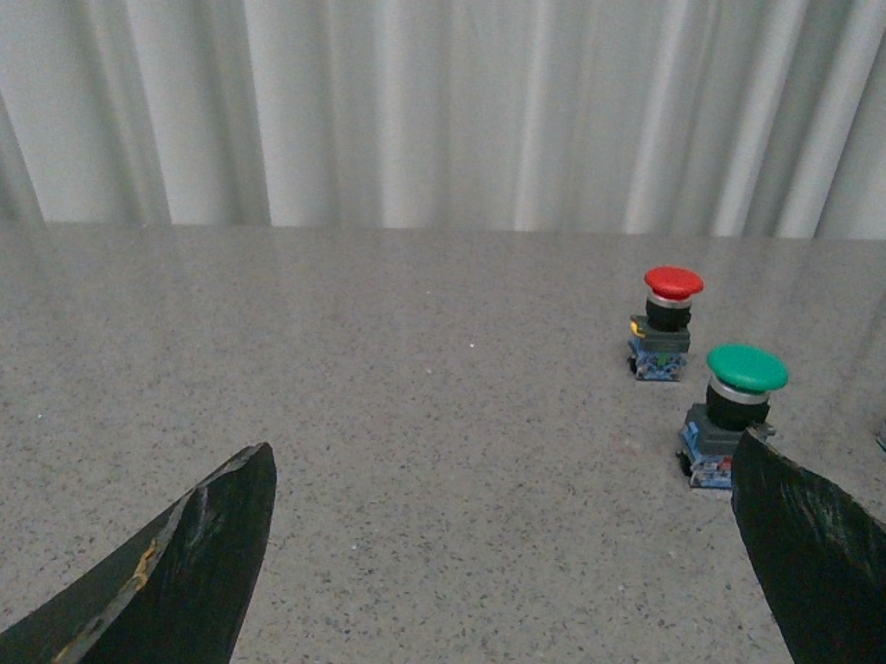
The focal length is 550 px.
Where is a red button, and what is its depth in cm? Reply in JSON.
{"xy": [669, 282], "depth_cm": 36.1}
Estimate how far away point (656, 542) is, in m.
0.271
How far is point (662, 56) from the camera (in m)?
0.592
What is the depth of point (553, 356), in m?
0.425
